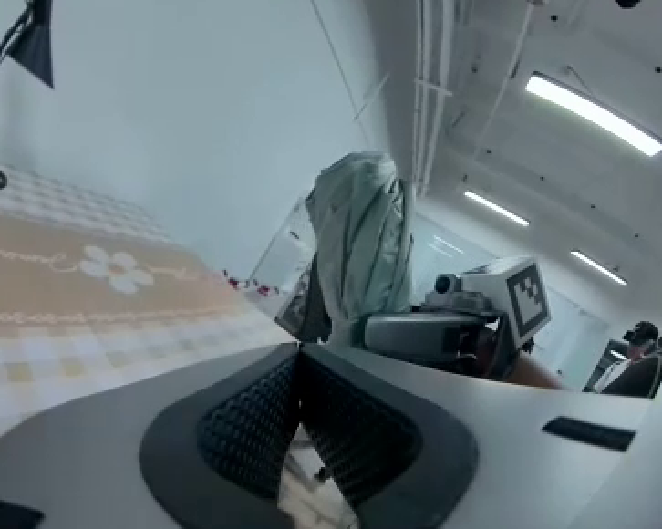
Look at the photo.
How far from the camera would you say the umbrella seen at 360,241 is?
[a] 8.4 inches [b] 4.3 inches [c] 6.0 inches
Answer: [a] 8.4 inches
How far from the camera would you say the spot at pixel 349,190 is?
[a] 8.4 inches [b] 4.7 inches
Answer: [a] 8.4 inches
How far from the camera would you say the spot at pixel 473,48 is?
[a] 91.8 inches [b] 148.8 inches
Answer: [a] 91.8 inches
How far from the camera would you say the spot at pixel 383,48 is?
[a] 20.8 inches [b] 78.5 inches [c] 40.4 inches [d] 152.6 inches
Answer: [b] 78.5 inches
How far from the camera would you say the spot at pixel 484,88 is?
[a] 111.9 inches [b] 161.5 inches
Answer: [a] 111.9 inches
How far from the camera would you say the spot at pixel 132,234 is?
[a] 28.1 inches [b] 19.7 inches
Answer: [a] 28.1 inches
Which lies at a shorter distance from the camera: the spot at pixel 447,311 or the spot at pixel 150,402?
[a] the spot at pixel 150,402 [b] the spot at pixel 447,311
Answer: [a] the spot at pixel 150,402
